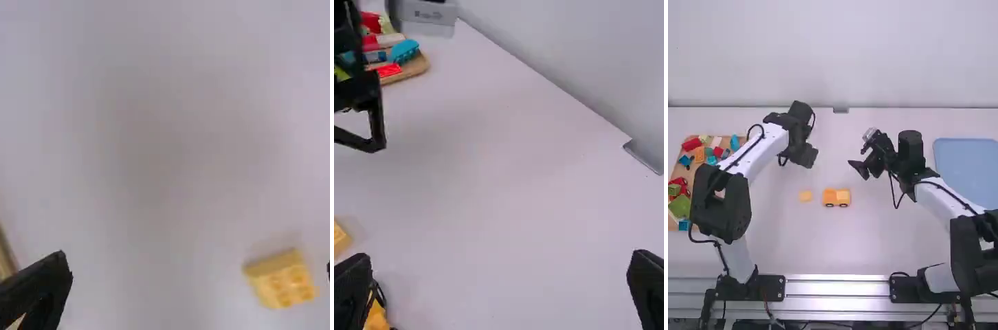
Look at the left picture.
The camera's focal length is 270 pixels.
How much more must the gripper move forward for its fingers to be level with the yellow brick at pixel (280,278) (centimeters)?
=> I'd say 7.1 centimeters.
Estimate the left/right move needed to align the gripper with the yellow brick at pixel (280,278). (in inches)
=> 2.3 inches to the right, roughly.
